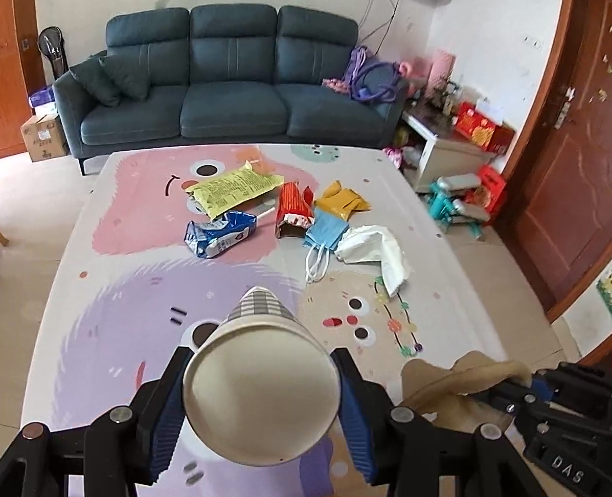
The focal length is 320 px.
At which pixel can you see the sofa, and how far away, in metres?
(231, 75), 2.016 metres

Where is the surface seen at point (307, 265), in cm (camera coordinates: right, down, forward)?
(0.2, 2.3, 44.5)

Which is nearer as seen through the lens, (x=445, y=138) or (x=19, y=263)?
(x=19, y=263)

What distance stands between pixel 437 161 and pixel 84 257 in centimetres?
197.5

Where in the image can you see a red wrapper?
(292, 206)

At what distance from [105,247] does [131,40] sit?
6.850ft

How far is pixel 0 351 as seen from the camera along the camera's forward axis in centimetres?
75.8

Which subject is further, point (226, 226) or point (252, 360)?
point (226, 226)

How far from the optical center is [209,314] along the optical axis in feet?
1.184

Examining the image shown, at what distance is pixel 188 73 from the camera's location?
1.913m

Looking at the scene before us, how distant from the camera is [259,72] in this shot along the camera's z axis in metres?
2.067

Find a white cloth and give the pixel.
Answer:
(374, 250)

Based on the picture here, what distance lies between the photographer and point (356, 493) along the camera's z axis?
241 millimetres

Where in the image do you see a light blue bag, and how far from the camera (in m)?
(325, 232), 0.475 m

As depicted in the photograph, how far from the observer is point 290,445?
0.312 ft

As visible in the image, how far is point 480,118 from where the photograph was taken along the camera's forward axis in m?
1.777

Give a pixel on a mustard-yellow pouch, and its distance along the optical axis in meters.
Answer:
(341, 199), 0.550 meters

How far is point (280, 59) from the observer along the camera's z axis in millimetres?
2070

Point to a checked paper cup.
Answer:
(262, 387)

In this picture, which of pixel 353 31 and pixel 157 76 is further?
pixel 353 31

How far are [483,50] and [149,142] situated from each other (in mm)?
2569

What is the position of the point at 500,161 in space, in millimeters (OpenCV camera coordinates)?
(1405, -634, 1885)

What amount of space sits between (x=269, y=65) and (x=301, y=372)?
2432 millimetres
